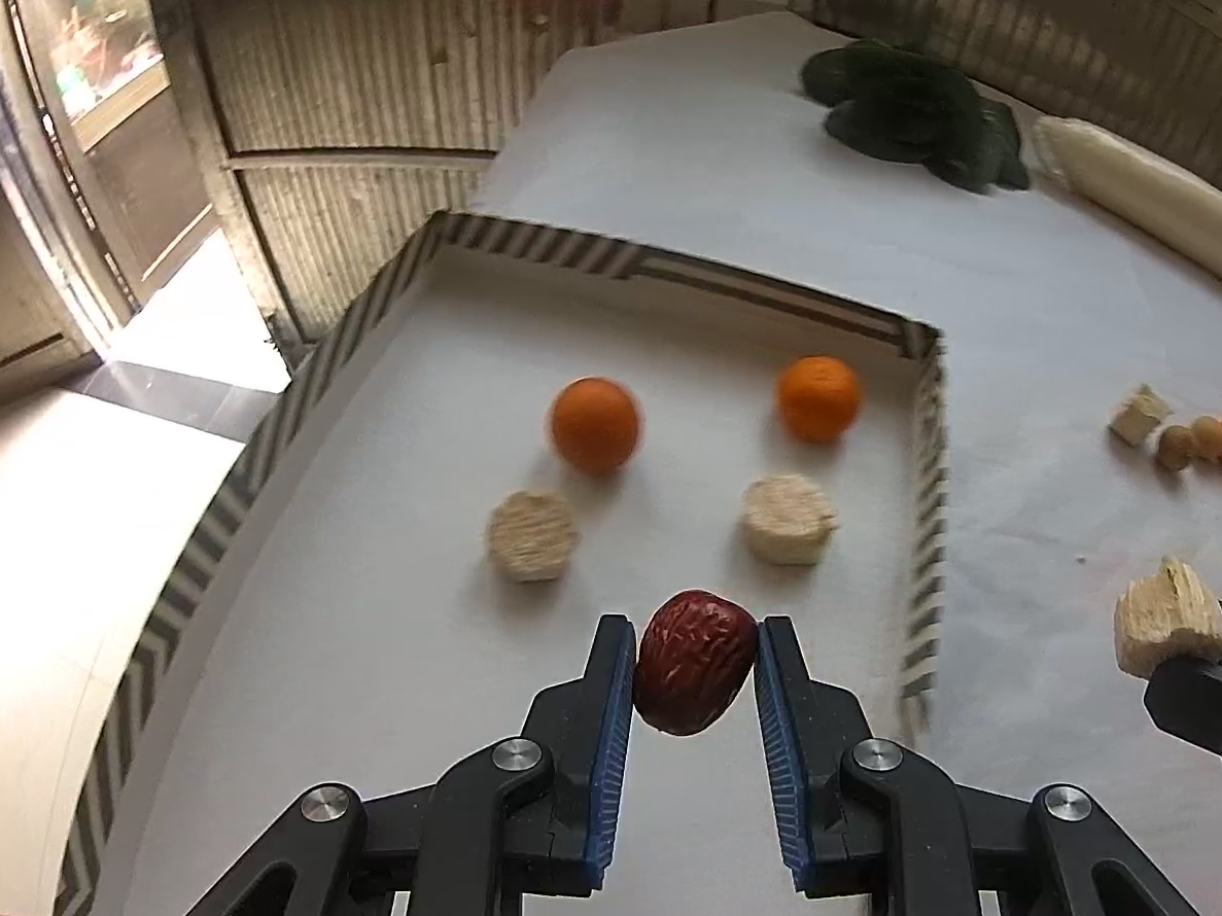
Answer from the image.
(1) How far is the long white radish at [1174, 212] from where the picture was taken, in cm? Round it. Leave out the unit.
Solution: 36
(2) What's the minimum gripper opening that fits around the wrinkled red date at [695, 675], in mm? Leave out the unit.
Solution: 21
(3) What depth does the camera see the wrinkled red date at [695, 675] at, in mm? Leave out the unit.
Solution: 110
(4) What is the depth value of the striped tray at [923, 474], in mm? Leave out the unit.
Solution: 218
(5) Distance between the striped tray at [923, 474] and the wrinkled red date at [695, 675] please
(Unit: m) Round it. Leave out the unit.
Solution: 0.14
